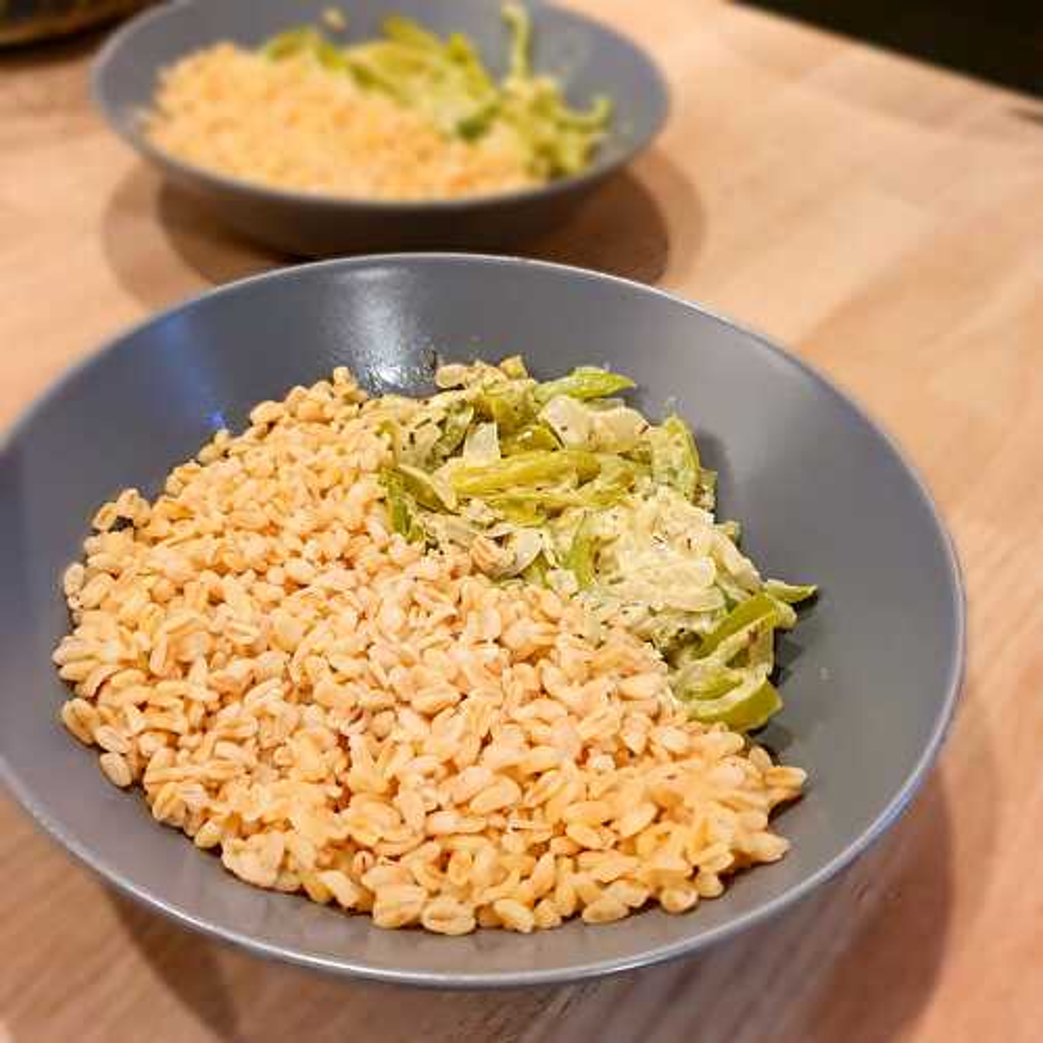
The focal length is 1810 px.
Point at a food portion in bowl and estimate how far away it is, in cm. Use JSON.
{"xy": [443, 658], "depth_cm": 40.2}
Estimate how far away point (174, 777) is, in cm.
38.1
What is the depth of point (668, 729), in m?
0.396
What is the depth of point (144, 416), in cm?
45.0
